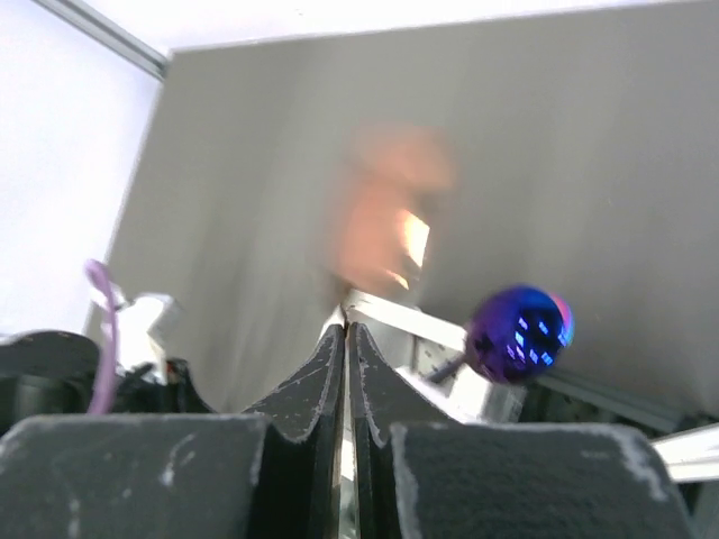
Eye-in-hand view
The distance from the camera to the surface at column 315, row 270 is 0.455 m.
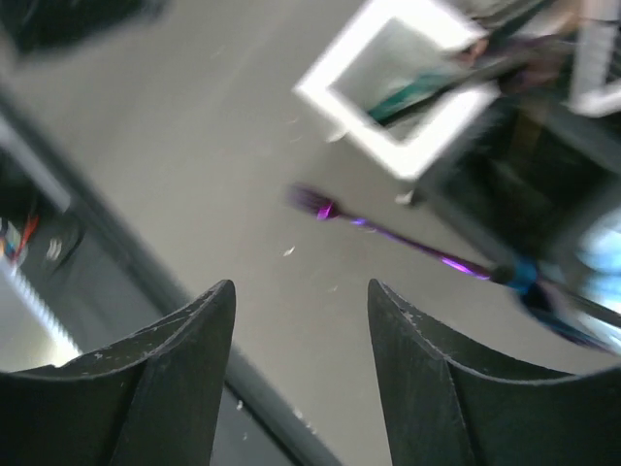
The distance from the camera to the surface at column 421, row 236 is 0.380 m.
